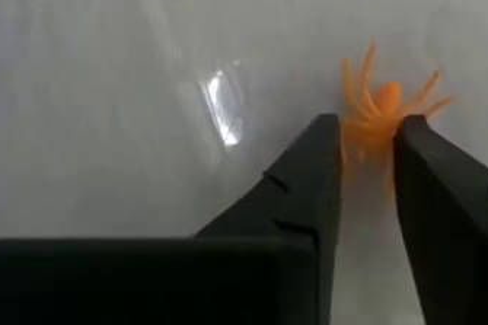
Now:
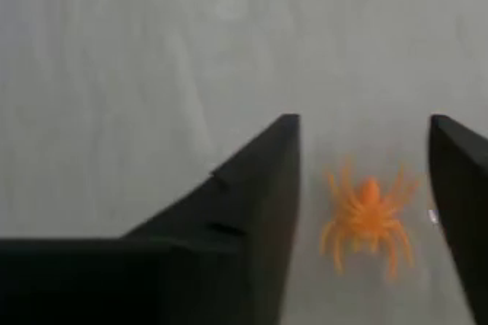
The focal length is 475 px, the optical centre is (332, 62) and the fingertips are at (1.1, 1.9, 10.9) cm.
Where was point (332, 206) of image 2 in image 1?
[345, 106]
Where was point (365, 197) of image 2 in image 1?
[384, 102]
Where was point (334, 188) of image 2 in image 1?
[347, 86]
